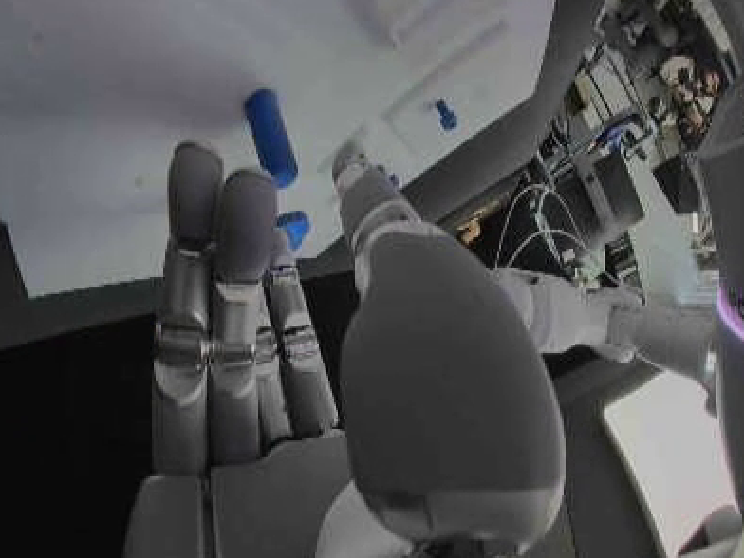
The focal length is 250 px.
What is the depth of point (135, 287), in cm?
22.0
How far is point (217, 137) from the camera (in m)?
0.120
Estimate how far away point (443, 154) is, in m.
0.296
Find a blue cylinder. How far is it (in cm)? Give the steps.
Location: (262, 114)
Edge pixels: (257, 92), (285, 187)
Apparent span = √((285 - 257)² + (187 - 92)²) = 99 px
True span ≈ 4.3 cm
Distance = focal length · true span / apparent span = 250 · 4.3 / 99 = 10.9 cm
